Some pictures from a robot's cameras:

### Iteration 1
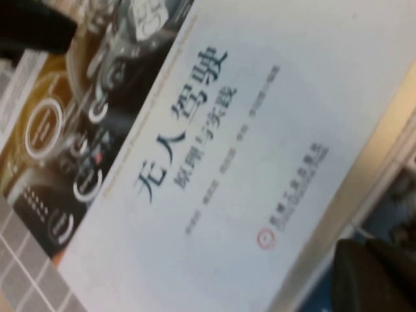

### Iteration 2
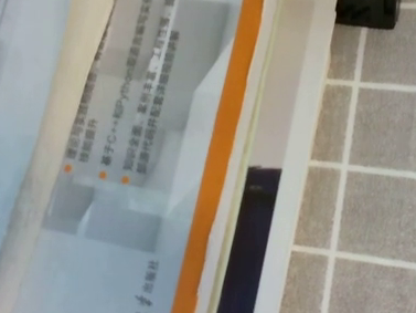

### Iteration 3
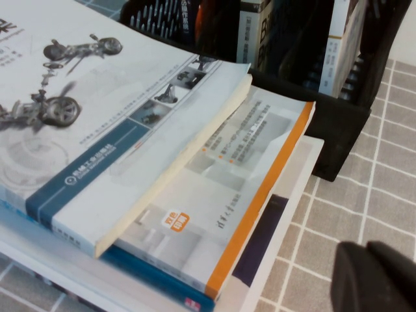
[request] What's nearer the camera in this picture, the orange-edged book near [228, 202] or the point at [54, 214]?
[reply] point at [54, 214]
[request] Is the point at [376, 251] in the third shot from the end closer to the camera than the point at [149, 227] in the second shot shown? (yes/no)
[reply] yes
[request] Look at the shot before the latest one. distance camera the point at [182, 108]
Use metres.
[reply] 0.239
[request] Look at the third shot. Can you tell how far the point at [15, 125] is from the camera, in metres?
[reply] 0.270
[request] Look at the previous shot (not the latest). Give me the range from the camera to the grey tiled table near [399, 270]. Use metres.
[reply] 0.286
